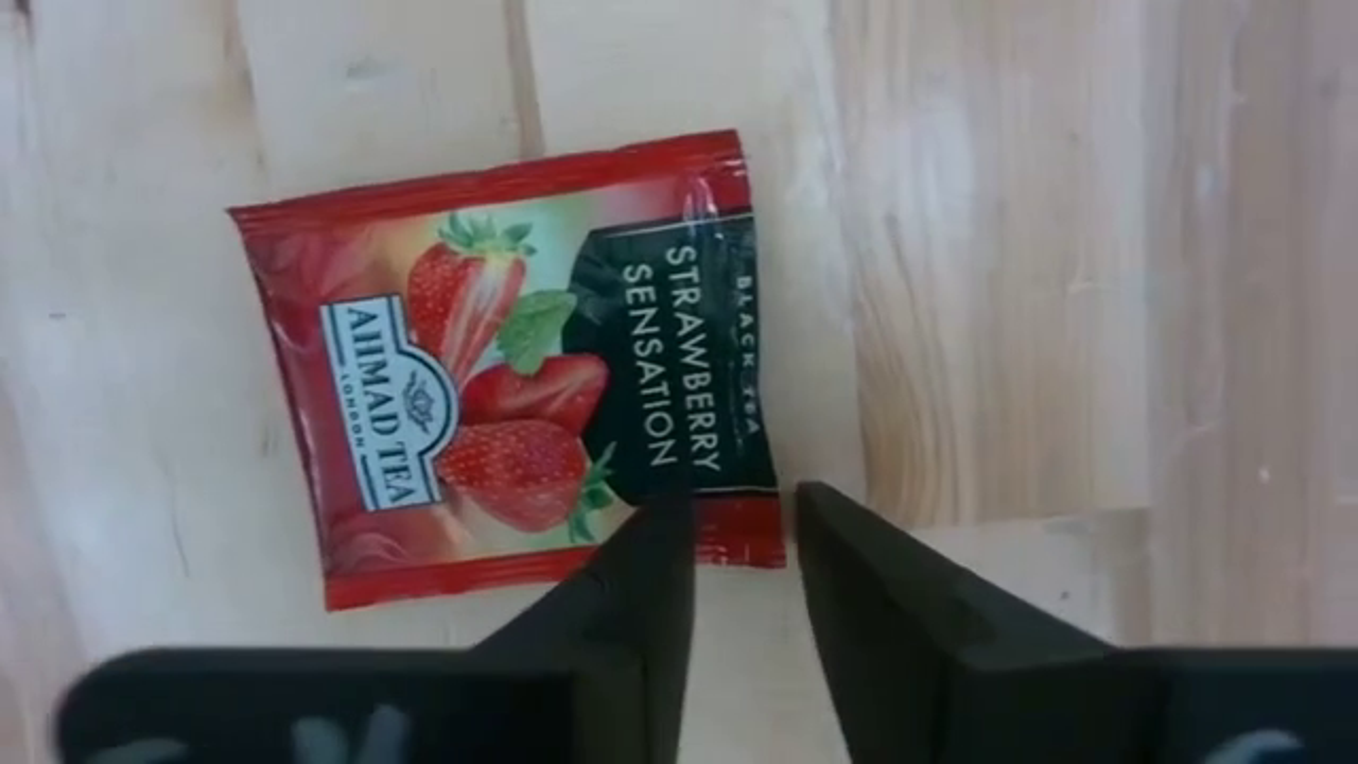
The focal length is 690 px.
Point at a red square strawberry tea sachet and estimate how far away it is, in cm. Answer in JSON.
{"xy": [510, 363], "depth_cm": 8.6}
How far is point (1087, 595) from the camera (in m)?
0.094
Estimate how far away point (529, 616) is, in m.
0.064
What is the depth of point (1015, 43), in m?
0.084
